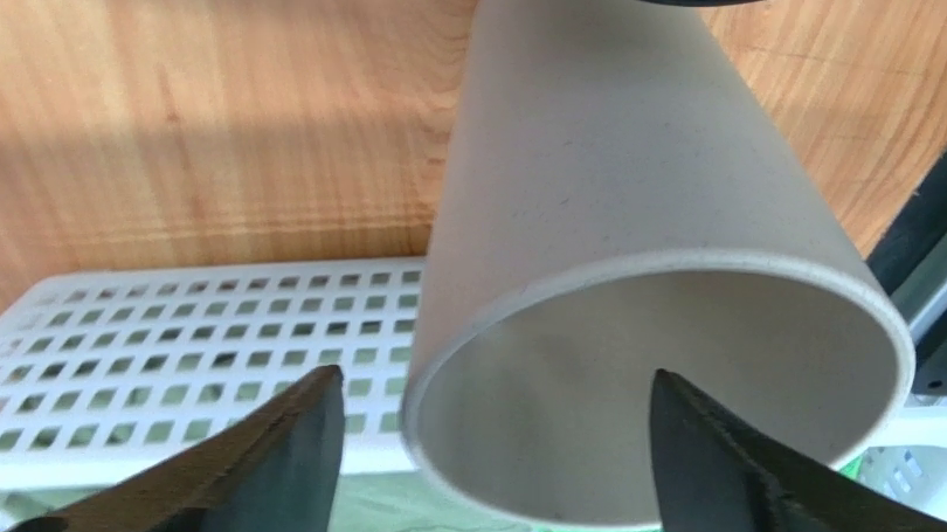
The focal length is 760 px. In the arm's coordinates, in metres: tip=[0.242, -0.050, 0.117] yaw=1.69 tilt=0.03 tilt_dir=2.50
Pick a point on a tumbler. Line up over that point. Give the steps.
Tumbler: pixel (621, 218)
Going straight down, the gripper lands at: (494, 69)
Error right in the picture ≈ 0.018 m
Error up in the picture ≈ 0.050 m (measured parallel to the ground, though from here the point appears below the landing spot)
Picture right, in the arm's axes = (cos(yaw), sin(yaw)) = (cos(1.69), sin(1.69)) = (-0.119, 0.993)
Picture up, in the arm's axes = (-sin(yaw), cos(yaw)) = (-0.993, -0.119)
Move = error right × picture right + error up × picture up = 0.018 × (-0.119, 0.993) + 0.050 × (-0.993, -0.119) = (-0.052, 0.012) m
Target = tip + move = (0.242, -0.050) + (-0.052, 0.012) = (0.190, -0.038) m
Length of the move = √((-0.052)² + 0.012²) = 0.053 m
Lined up before the move (within 0.02 m)? 0.053 ≥ 0.02, so no
